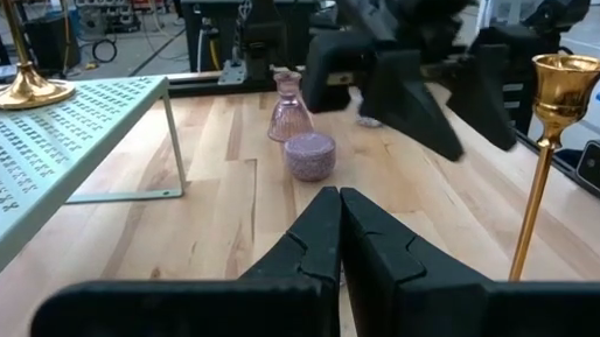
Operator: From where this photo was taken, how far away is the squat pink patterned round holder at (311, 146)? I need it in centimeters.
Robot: 44.2
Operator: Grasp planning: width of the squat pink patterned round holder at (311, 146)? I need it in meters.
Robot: 0.058
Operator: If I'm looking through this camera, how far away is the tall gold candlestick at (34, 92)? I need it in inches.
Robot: 12.6
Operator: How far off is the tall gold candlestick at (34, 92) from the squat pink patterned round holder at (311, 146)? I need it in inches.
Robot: 10.7
